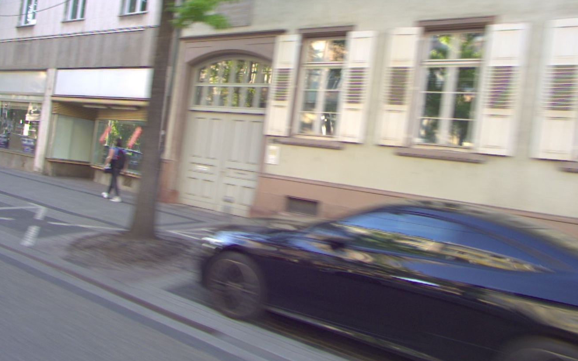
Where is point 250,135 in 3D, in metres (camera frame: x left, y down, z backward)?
(1.00, -1.13, -11.30)

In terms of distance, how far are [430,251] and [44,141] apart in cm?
1513

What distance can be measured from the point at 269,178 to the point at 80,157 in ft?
33.4

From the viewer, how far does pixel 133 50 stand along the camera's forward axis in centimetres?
1333

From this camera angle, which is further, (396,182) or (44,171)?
(44,171)

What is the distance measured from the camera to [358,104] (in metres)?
9.34

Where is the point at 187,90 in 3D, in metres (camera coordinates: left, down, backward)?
(2.88, -2.49, -12.29)

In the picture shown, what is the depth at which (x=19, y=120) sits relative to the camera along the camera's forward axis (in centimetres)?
2030

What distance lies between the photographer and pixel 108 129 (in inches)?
576

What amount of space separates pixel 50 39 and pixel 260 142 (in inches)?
402

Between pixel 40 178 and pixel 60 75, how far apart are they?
3646mm

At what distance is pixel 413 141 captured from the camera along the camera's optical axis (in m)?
8.91

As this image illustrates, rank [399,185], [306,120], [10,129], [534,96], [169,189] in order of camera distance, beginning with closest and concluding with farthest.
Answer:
[534,96] < [399,185] < [306,120] < [169,189] < [10,129]

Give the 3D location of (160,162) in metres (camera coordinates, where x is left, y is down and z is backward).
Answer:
(1.99, -0.27, -6.69)

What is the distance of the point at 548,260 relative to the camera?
10.6ft

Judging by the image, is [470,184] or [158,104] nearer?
[158,104]

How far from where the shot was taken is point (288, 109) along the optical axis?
1025 cm

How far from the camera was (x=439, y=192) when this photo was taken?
8.42 metres

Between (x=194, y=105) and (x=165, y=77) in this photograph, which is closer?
(x=165, y=77)

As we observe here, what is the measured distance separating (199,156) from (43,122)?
7.50 m

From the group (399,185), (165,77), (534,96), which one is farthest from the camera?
(399,185)

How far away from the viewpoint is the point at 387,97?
8.94 meters

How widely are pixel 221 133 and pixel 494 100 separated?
6.83 metres
